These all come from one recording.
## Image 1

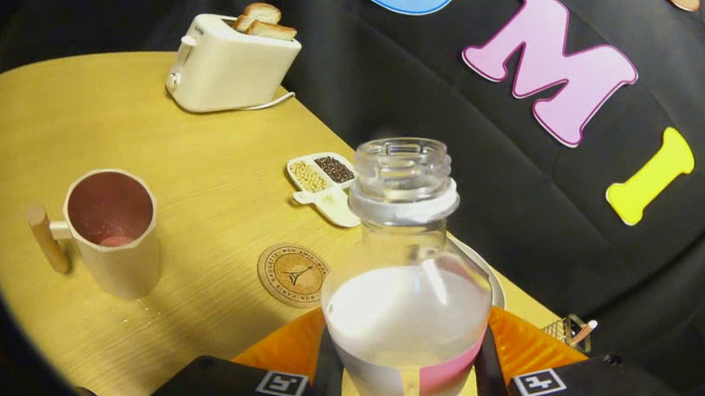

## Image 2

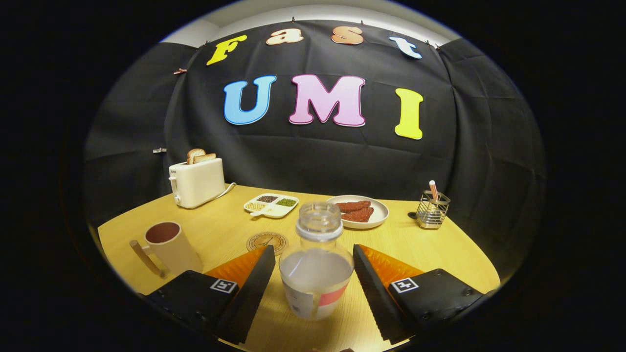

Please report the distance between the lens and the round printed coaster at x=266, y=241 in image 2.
Approximately 11.8 inches.
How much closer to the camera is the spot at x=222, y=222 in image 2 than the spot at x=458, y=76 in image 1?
8.1 inches.
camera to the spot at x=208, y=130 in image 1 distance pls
Approximately 17.6 inches.
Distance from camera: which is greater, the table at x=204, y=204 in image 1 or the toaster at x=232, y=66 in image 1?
The toaster.
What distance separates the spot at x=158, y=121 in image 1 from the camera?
Approximately 15.6 inches.
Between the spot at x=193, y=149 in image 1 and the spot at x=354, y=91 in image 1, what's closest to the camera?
The spot at x=193, y=149 in image 1.
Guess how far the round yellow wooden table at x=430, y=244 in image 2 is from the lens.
Approximately 11.1 inches.
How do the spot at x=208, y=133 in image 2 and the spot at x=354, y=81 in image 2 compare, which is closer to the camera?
The spot at x=354, y=81 in image 2.
